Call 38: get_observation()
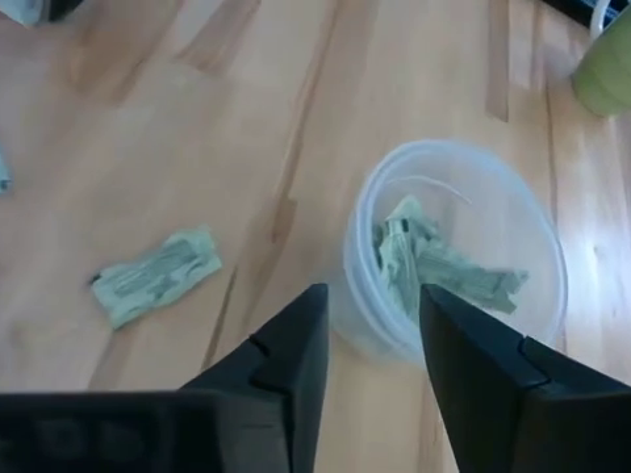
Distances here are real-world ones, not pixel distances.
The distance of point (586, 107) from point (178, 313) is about 41.0 cm.
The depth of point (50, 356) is 19.0 cm.
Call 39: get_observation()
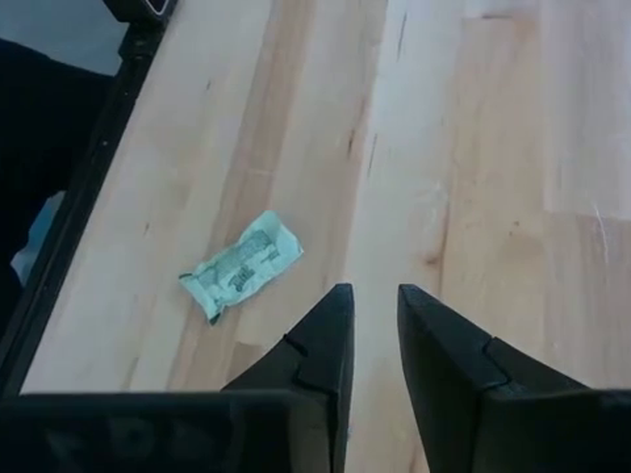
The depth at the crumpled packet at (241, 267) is 20.1 cm.
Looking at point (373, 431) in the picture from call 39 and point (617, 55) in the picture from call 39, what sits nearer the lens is point (373, 431) in the picture from call 39.
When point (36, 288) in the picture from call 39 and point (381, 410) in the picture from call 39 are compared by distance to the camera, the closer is point (381, 410) in the picture from call 39.
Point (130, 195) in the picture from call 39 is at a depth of 23.5 cm.
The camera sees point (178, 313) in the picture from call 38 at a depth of 21.2 cm.
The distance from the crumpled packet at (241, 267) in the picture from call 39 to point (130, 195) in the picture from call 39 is 8.1 cm.
